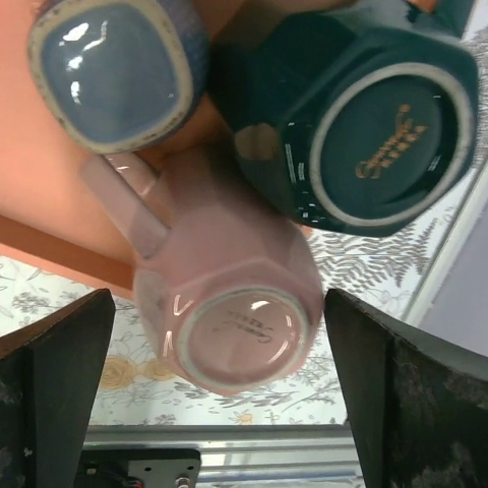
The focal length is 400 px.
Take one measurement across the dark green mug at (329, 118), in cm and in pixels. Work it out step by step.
True size ~ 7.7 cm
Endpoints: (225, 118), (476, 118)
Apparent size = 476 - 225 = 251 px
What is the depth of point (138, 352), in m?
0.307
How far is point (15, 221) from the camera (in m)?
0.223
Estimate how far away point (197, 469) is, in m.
0.376
